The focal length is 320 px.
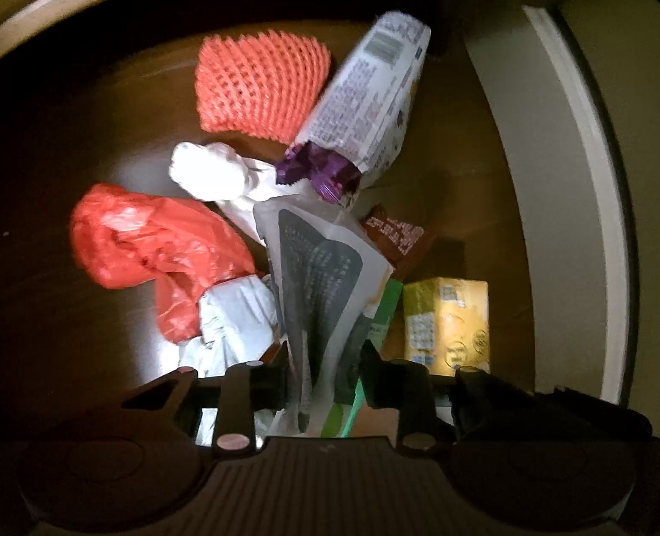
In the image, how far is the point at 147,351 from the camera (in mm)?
194

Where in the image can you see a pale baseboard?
(562, 160)

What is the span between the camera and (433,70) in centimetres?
24.4

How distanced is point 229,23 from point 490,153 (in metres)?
0.26

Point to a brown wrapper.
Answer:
(397, 241)

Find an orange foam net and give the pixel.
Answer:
(262, 84)

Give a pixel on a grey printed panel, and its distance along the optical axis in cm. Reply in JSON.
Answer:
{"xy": [321, 270], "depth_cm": 12.1}

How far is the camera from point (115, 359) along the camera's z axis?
0.19 meters

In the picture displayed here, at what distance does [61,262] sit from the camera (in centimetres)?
17.6

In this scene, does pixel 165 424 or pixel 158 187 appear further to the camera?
pixel 158 187

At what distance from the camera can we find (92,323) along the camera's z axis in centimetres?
18.4

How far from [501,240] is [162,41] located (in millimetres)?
343

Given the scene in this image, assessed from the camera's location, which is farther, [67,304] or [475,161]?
[475,161]

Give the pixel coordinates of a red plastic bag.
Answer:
(152,245)

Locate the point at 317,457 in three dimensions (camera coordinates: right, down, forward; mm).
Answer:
(-2, 37, 55)

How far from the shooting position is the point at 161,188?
18.8 centimetres

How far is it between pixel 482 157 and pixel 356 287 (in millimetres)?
220

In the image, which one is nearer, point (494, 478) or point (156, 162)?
point (494, 478)

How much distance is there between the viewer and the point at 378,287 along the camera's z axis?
0.13 meters

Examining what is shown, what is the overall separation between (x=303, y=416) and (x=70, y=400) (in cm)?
21.4

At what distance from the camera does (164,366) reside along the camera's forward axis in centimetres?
19.7

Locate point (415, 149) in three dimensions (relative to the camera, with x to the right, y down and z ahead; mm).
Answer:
(71, -98, 242)
